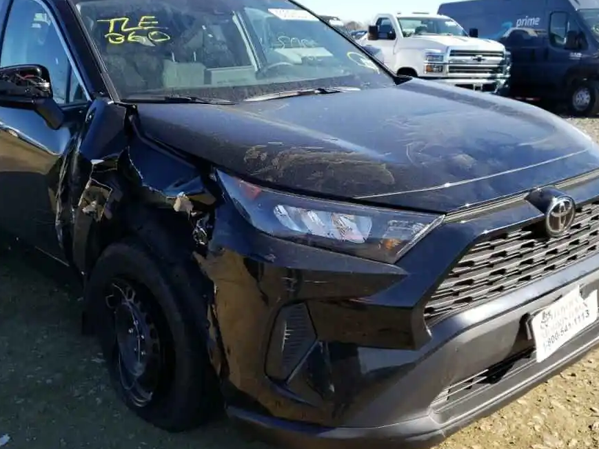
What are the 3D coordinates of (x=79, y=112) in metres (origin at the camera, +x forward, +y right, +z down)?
(3.04, -0.95, -0.48)

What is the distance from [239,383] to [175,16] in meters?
1.98

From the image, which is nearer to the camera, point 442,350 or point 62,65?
point 442,350

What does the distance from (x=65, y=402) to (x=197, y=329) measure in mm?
1097

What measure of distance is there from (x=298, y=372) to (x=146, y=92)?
57.9 inches

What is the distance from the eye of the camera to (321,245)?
2.17 meters

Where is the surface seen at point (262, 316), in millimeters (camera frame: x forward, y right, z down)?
(2227, -117, 290)

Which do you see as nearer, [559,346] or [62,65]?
[559,346]

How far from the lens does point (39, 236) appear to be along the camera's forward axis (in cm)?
354

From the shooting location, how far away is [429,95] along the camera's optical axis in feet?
11.1

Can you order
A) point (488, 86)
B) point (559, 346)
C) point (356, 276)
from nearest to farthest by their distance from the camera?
point (356, 276)
point (559, 346)
point (488, 86)

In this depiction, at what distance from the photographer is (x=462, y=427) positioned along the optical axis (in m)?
2.33

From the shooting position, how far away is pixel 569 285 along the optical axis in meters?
2.61

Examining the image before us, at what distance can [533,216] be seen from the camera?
7.86 ft

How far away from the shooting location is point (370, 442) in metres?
2.20

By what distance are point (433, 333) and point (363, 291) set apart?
0.87ft

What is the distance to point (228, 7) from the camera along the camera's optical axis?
12.3ft

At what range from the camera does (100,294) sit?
118 inches

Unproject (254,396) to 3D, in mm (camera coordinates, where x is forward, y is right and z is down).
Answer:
(2297, -145, 555)

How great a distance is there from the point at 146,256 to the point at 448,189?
1136mm

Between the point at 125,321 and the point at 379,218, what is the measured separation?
132cm

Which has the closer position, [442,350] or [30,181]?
[442,350]

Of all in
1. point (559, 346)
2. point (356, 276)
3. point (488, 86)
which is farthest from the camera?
point (488, 86)
